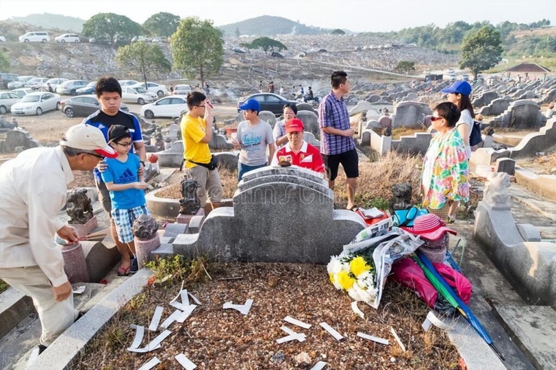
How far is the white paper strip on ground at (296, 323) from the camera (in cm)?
280.5
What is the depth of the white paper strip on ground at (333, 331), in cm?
270.4
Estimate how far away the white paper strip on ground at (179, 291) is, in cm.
315.4
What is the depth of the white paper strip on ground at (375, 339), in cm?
263.1
